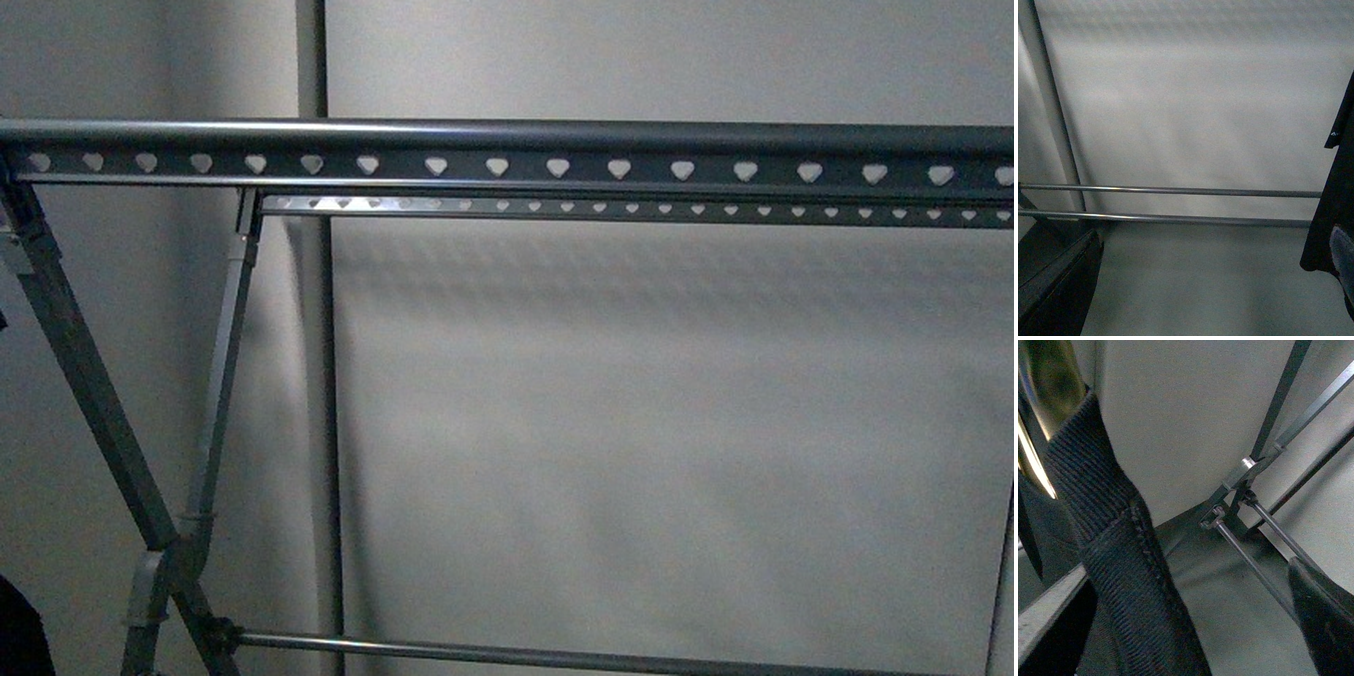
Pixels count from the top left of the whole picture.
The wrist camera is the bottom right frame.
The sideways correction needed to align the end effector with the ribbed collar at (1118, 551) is 2.2 centimetres to the left.
